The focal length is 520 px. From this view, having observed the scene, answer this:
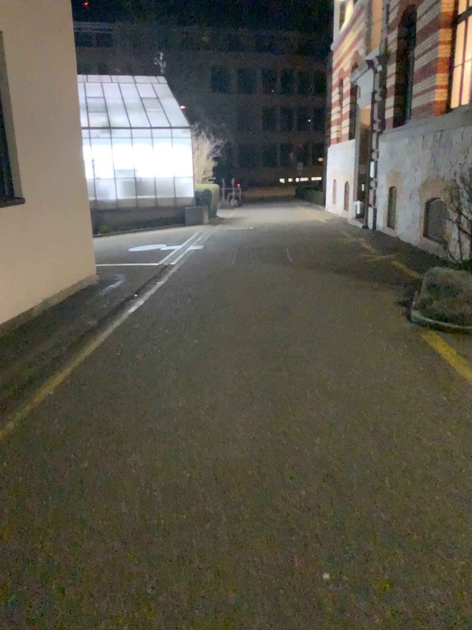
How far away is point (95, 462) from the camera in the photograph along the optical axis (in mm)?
2930

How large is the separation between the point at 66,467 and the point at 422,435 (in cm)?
206

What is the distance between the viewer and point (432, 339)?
4695 millimetres

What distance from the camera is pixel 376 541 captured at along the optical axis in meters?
2.20

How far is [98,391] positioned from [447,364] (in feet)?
9.01

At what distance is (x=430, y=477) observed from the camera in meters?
2.63

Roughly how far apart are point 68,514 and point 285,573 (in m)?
1.08

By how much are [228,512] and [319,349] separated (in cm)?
241

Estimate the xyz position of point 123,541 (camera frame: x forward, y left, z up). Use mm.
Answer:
(2264, 488, -1015)

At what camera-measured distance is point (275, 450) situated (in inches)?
117

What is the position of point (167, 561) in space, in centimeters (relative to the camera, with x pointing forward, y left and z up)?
(214, 28, -104)

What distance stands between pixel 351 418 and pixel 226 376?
1.17 m

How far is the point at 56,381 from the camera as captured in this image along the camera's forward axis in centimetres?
420

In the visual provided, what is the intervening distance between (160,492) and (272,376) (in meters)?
1.67

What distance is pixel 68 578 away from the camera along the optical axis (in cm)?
206

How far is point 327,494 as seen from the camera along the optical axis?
2533mm

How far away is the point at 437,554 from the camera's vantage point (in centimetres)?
210

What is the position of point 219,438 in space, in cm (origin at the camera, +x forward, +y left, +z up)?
(315, 10, -79)
